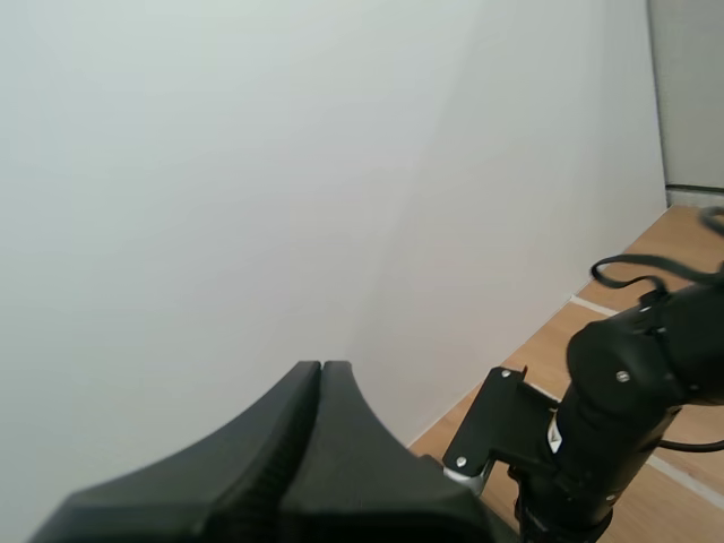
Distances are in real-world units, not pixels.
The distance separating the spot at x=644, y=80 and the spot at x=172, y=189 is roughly 634 mm.
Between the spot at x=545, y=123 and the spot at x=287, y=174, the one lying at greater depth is the spot at x=545, y=123.
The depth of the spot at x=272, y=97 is 364 mm.
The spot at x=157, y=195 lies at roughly 340 mm from the camera.
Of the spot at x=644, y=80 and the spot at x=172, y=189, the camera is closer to the spot at x=172, y=189.
